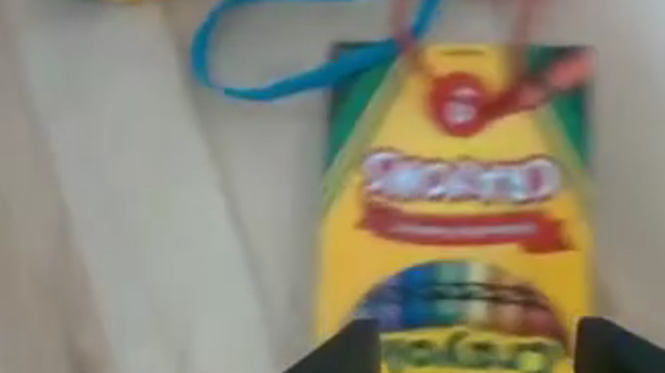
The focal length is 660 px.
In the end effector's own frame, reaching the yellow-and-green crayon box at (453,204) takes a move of 0.003 meters to the left, 0.002 meters up and 0.072 meters forward.
